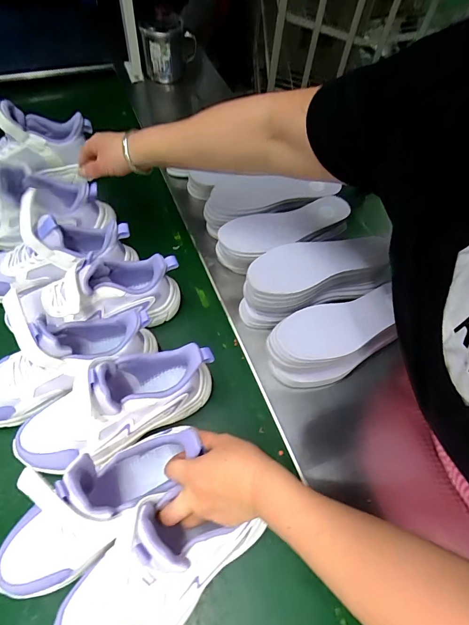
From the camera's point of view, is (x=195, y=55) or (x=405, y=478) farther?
(x=195, y=55)

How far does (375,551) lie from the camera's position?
235 millimetres

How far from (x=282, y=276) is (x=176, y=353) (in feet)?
0.561

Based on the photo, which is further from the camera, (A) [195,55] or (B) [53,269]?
(A) [195,55]

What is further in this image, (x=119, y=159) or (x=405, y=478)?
(x=405, y=478)

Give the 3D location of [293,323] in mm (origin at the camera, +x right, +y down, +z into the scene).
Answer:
(75, 13, 443)

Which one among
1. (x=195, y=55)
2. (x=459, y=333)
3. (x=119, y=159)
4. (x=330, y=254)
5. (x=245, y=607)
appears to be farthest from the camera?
(x=195, y=55)

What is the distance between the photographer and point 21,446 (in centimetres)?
39.4

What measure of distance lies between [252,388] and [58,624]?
12.07 inches

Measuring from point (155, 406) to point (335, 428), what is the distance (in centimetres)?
56.4

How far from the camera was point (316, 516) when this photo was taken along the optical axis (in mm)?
266

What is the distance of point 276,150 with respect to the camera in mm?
352

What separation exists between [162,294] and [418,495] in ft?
1.596

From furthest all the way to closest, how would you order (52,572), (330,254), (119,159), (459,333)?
(330,254) → (119,159) → (52,572) → (459,333)

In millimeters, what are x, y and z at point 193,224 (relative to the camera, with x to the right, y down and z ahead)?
(-73, -157, 621)

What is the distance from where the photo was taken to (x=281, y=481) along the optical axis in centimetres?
29.1

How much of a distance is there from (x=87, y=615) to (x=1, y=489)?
7.00 inches

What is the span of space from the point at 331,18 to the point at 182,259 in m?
1.213

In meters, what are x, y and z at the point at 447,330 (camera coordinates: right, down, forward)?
(0.138, 0.011, 0.226)

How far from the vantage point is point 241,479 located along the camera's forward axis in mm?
307

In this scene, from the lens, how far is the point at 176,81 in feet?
2.681

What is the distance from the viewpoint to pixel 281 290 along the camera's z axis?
45.6cm

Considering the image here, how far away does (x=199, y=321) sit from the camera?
540 mm
